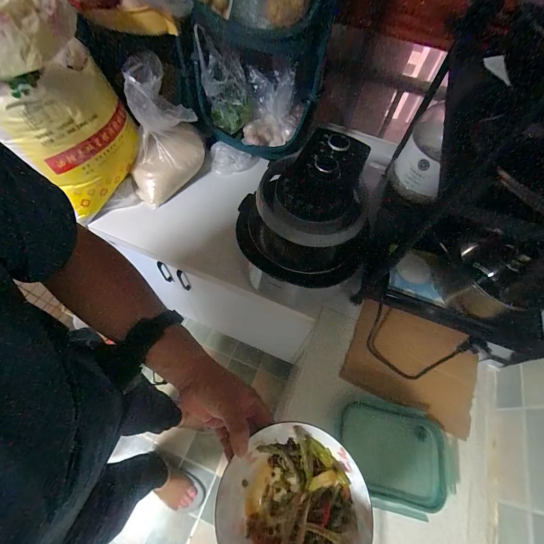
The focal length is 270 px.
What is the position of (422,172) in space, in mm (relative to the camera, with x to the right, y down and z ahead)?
(361, -238, 661)

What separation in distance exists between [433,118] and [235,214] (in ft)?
1.840

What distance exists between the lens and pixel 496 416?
535 millimetres

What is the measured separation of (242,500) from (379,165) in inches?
39.66

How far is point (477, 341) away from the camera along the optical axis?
2.027 feet

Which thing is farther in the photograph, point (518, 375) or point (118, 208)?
point (118, 208)

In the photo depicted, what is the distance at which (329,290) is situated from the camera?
645mm

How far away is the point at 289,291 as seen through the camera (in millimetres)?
661

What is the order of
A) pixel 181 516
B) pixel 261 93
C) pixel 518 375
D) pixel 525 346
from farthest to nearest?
pixel 181 516 → pixel 261 93 → pixel 525 346 → pixel 518 375

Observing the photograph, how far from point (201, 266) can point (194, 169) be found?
307mm

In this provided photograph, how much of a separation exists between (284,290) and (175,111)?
0.495 m

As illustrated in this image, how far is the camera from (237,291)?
2.299 ft

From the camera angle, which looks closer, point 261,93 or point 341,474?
point 341,474

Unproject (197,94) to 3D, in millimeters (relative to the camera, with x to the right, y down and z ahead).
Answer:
(-211, -504, 779)

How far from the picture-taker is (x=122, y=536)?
1.065 meters

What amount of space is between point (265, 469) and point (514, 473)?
442 mm

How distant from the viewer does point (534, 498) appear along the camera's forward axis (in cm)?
41.9

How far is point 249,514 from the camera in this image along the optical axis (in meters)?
0.339

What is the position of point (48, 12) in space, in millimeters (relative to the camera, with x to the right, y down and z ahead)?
(-394, -456, 483)

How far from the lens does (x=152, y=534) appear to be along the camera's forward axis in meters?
1.074

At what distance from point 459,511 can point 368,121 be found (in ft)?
3.212

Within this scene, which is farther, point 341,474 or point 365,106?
point 365,106

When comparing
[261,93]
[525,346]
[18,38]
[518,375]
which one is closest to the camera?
[18,38]
